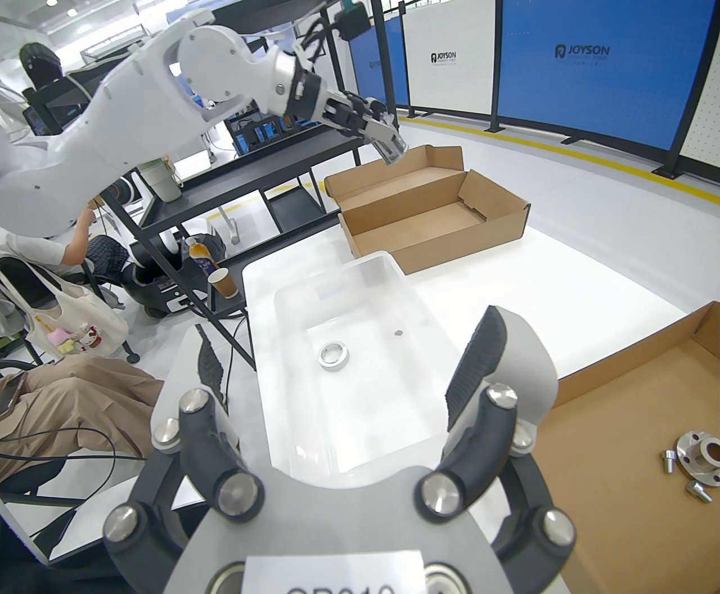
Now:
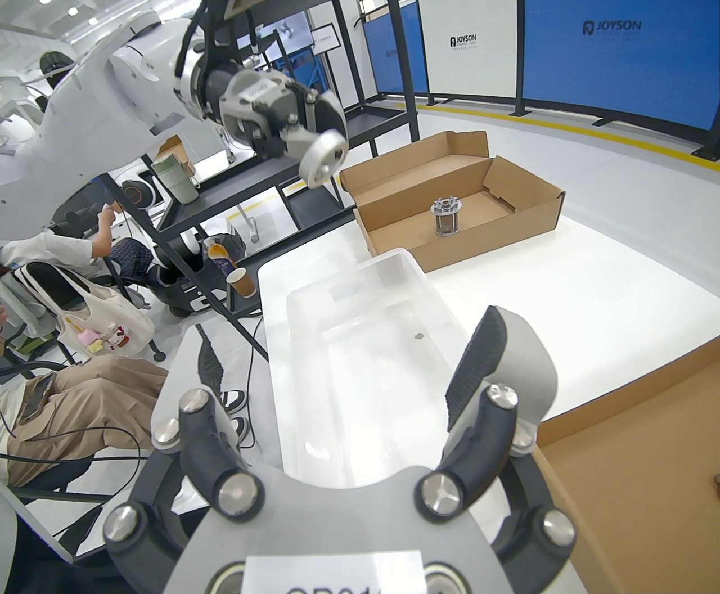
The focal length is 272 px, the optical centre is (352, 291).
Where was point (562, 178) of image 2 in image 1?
[530, 192]
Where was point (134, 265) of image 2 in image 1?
[108, 263]
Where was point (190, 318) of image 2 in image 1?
[167, 319]
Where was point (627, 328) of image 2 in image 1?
[581, 325]
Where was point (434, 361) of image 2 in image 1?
[413, 357]
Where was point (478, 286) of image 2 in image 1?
[454, 287]
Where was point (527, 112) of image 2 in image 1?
[501, 128]
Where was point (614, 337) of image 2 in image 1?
[570, 332]
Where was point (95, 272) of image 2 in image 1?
[68, 269]
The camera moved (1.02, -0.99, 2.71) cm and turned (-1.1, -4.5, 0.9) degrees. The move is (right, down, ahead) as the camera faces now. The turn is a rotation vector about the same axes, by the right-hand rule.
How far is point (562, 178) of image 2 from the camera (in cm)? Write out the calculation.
Match in image 1: (530, 192)
Lens distortion: too large to triangulate
Depth ≈ 146.9 cm
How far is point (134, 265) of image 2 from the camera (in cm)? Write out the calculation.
Match in image 1: (108, 263)
Lens distortion: too large to triangulate
Depth ≈ 124.7 cm
